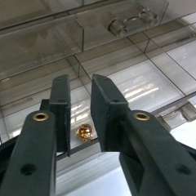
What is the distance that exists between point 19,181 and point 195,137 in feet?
0.450

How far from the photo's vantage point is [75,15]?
0.103 m

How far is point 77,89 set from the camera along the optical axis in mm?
158

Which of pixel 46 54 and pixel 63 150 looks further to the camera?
pixel 46 54

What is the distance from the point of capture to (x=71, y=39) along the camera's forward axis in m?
0.115

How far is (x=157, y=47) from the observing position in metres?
0.198

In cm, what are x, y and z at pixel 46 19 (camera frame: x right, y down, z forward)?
(-2.8, -4.3, 9.4)

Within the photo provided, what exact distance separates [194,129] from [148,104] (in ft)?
0.125

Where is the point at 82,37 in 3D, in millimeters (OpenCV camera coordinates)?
(-11, -41, 119)

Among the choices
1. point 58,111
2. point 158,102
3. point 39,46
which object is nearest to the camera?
point 58,111

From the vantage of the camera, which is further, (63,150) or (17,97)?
(17,97)

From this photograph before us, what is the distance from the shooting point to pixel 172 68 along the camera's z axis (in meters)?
0.185

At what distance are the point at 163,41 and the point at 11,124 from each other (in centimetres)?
17.5

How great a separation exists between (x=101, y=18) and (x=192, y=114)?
8.9cm

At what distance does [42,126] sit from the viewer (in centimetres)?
6.6

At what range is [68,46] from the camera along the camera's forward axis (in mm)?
118

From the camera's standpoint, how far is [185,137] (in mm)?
145
